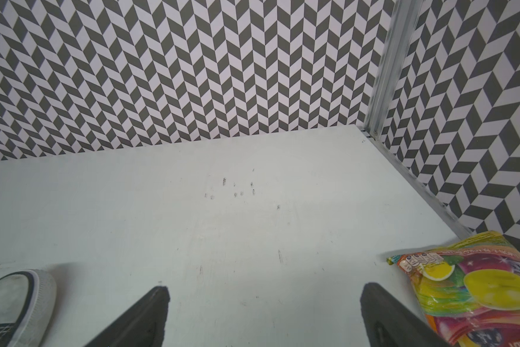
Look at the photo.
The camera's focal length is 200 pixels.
> where's the white toe cap near (x=16, y=293) from the tool tip, lateral vertical and depth
A: 24.9 cm to the right; 11.0 cm down; 7.2 cm forward B: 24.9 cm to the left; 11.0 cm up; 7.2 cm forward C: 24.9 cm to the left; 11.0 cm down; 7.2 cm forward D: 24.9 cm to the right; 11.0 cm up; 7.2 cm forward
C
> What forward advance puts the fingertips level with the colourful fruit-candy bag near (x=469, y=287)?
A: 28.9 cm B: 8.9 cm C: 16.1 cm D: 5.0 cm
D
> Do we move right or left to line up with the colourful fruit-candy bag near (x=469, y=287)?
A: right B: left
A
